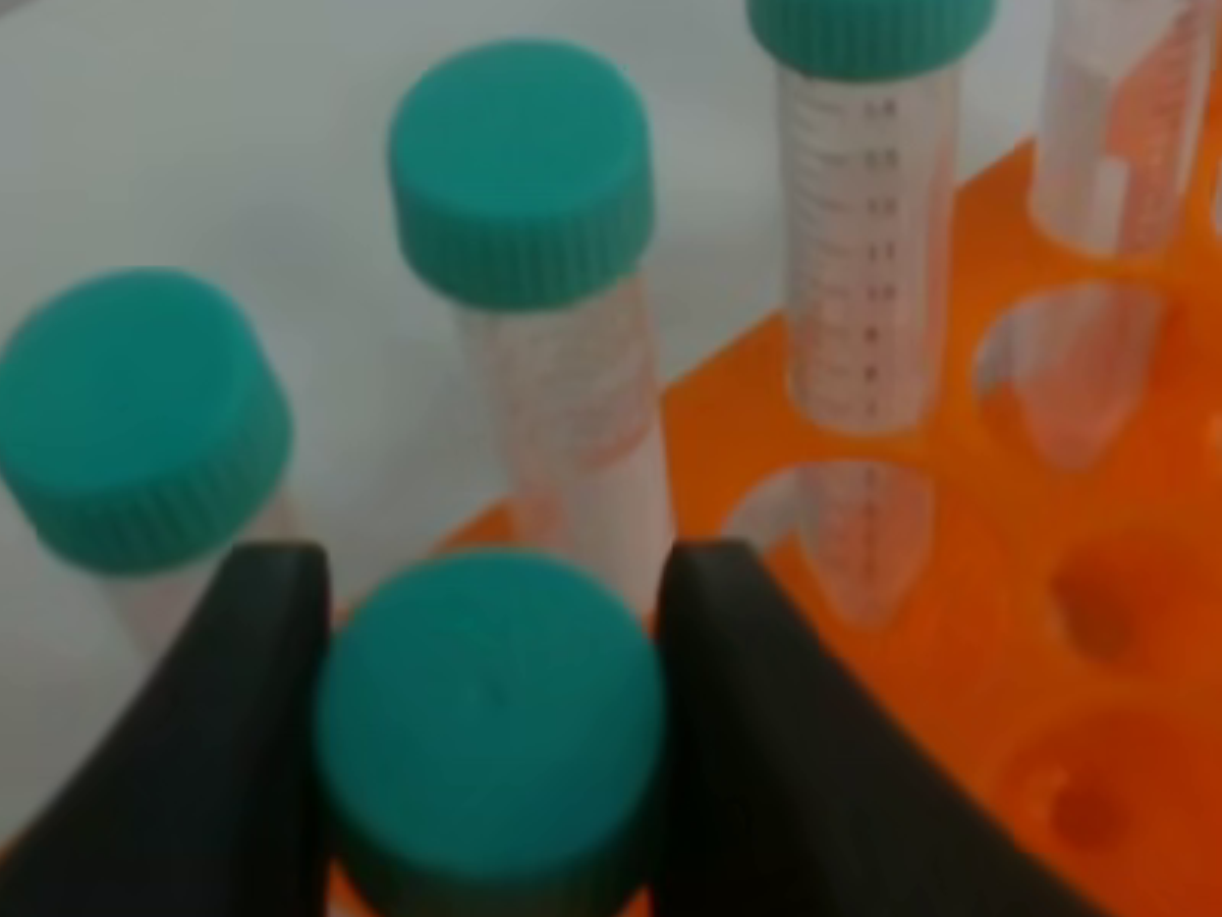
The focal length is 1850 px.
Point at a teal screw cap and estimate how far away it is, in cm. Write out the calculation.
Location: (493, 698)
Edges: (319, 750), (661, 750)
Size in pixels = 661 - 319 = 342 px
True size ≈ 1.9 cm
Distance = focal length * true size / size in pixels = 1850 * 1.9 / 342 = 10.3 cm
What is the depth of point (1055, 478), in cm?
20.5
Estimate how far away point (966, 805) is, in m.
0.090
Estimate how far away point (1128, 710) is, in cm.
19.5
